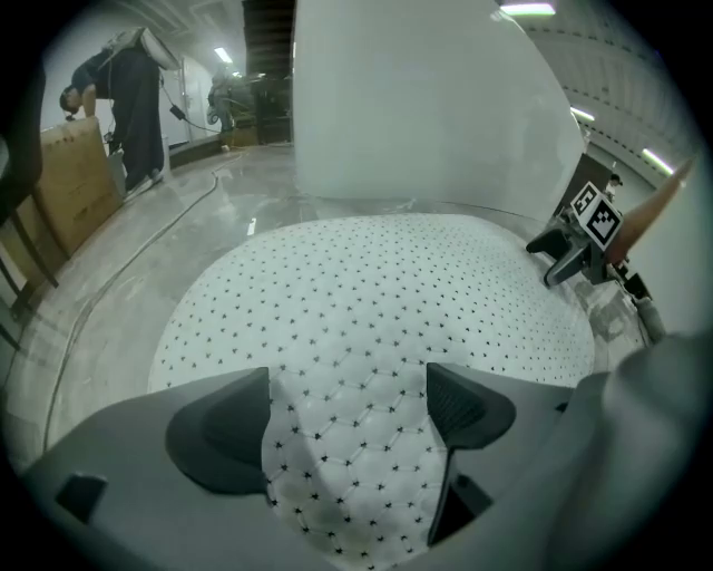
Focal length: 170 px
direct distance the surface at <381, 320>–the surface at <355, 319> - 2 cm
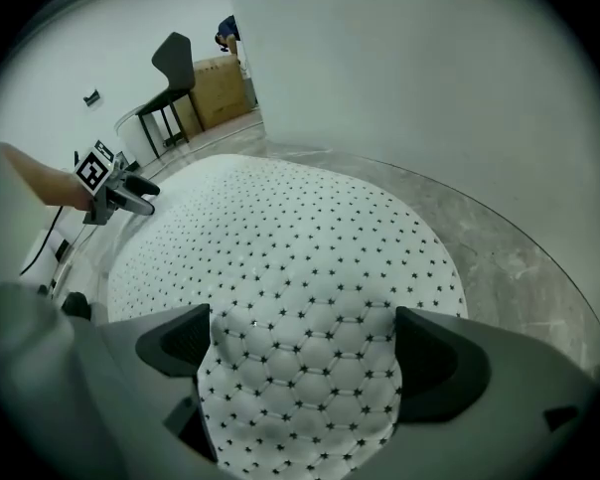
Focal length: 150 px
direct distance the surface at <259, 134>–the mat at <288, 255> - 49 cm
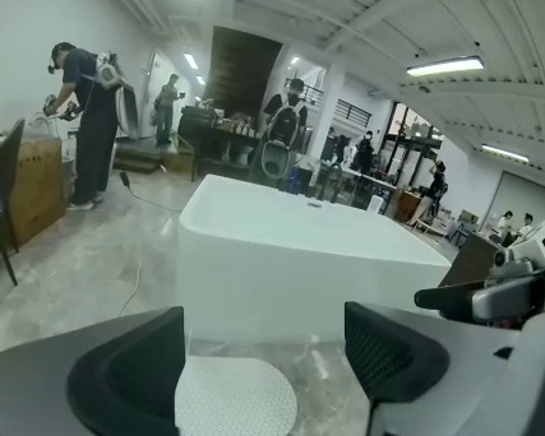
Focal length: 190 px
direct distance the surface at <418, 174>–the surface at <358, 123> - 291 cm
